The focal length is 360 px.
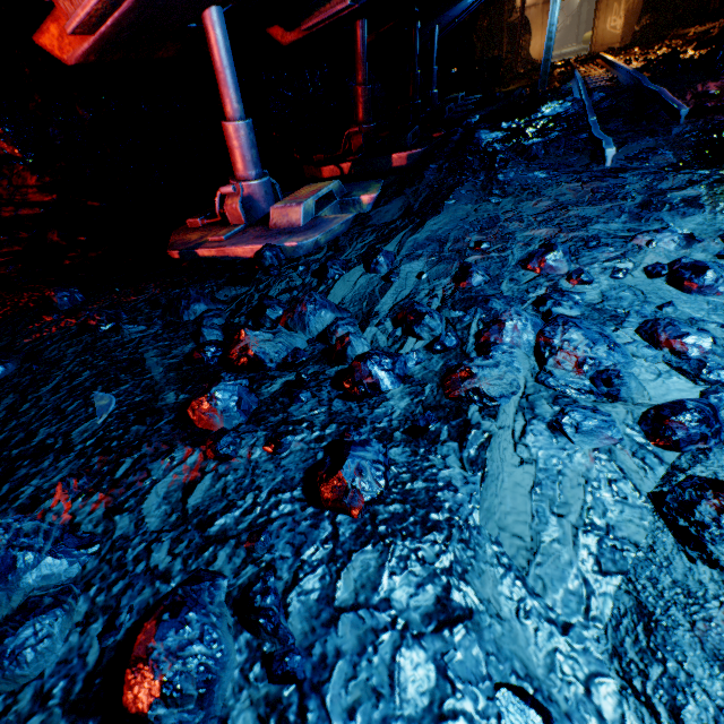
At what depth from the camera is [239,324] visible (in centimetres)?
216

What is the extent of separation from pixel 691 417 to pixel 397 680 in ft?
3.48

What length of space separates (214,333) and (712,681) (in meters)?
2.12

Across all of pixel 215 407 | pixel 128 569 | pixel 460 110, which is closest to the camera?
pixel 128 569

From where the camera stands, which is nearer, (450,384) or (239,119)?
(450,384)

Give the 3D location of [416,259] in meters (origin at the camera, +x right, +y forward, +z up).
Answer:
(0.37, 2.42, 0.68)

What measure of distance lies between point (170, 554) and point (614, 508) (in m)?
1.17

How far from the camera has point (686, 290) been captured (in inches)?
64.9

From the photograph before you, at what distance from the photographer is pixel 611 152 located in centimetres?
318

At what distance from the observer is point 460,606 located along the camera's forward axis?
2.56 ft

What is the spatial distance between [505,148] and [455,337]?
14.0 feet

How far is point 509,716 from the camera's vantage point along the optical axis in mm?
643

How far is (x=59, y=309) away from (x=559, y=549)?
118 inches

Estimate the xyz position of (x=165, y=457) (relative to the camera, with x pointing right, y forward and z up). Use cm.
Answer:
(-67, 123, -33)

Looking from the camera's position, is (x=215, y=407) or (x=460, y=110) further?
(x=460, y=110)

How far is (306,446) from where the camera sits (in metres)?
1.23

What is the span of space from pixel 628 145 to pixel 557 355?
3709 millimetres

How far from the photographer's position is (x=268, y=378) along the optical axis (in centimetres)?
162

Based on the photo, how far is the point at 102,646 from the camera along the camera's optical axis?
798 millimetres

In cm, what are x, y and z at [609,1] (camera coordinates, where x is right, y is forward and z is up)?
(1083, 1587, 1579)

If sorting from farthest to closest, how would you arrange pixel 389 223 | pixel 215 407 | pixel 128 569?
pixel 389 223
pixel 215 407
pixel 128 569

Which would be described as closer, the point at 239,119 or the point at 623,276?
the point at 623,276

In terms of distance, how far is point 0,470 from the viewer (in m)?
1.28
